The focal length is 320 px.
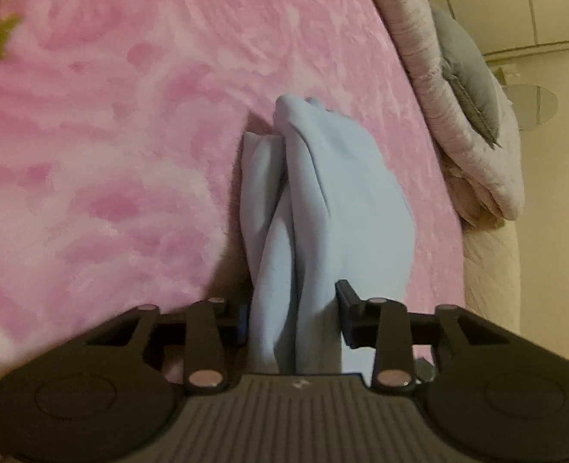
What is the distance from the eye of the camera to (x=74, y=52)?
8.1 centimetres

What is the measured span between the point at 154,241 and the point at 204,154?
47 millimetres

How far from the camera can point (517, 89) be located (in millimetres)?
1687

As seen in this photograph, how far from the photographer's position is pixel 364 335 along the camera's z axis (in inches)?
4.09

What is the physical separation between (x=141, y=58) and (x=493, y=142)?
112.3cm

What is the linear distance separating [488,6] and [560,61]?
2.559ft

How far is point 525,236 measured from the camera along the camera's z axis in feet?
4.307

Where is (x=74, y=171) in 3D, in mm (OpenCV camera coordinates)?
(-65, -17, 83)

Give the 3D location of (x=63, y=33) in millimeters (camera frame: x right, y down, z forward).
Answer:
(-77, -65, 76)

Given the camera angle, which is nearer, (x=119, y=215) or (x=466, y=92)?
(x=119, y=215)

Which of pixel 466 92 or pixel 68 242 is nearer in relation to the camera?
pixel 68 242

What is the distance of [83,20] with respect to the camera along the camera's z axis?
0.270 feet

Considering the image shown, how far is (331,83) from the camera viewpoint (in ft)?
0.948

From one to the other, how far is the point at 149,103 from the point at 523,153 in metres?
2.066

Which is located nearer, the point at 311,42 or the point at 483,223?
the point at 311,42

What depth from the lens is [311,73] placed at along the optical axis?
252 millimetres

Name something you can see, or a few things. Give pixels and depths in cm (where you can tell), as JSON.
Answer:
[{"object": "pink rose-patterned blanket", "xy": [113, 106], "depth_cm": 9.7}, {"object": "beige quilt", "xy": [437, 62], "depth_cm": 65.4}, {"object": "grey pillow", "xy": [467, 62], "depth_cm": 72.1}, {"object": "light blue garment", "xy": [342, 175]}]

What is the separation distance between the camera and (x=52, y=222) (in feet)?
0.248
